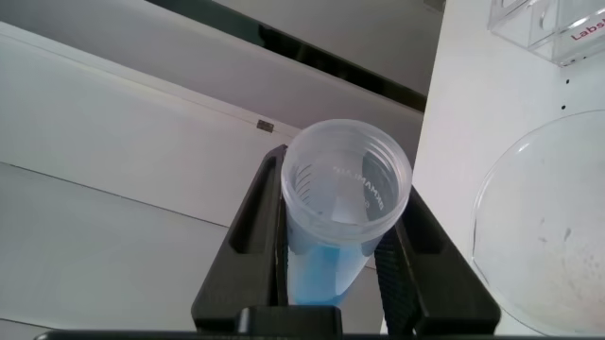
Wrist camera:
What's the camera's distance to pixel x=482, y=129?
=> Somewhere near 29.0 centimeters.
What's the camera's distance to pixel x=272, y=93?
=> Somewhere near 101.7 centimeters.
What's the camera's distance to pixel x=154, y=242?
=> Somewhere near 101.1 centimeters.
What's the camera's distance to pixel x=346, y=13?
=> Somewhere near 141.7 centimeters.
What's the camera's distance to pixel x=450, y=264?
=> Somewhere near 7.6 centimeters.
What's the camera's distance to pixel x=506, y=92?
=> Somewhere near 27.7 centimeters.
